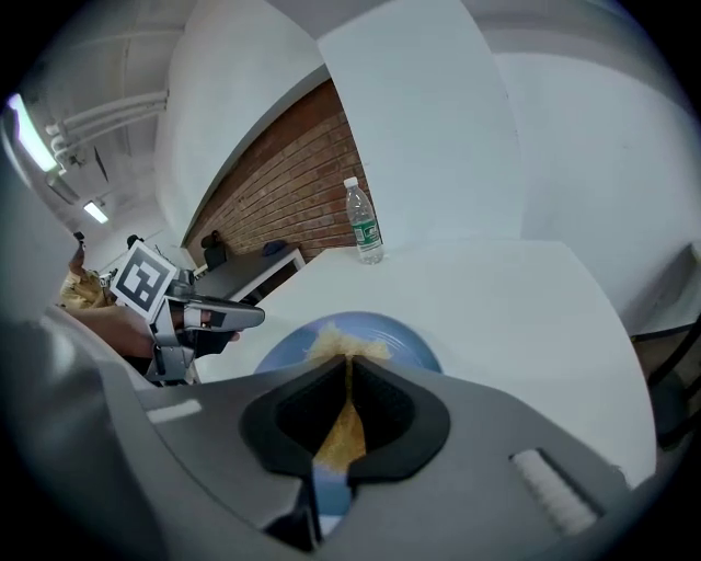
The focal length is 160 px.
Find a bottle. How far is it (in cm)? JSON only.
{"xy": [358, 209], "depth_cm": 38.7}
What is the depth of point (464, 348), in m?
0.18
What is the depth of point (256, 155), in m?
0.78
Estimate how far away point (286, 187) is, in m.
0.84
